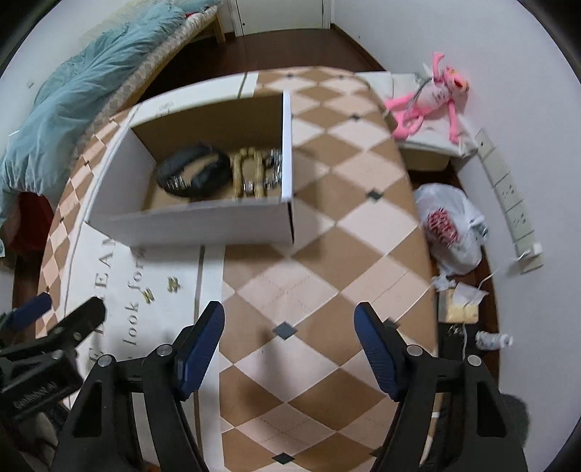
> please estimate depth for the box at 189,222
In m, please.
It's about 0.143 metres away.
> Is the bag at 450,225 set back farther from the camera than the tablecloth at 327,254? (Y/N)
Y
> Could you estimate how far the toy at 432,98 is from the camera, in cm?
49.4 centimetres or so.
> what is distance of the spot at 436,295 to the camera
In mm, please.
The camera is 551 millimetres from the spot at 436,295.
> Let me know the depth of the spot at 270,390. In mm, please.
148 millimetres from the camera.
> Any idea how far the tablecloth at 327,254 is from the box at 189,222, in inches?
I get 4.3 inches.
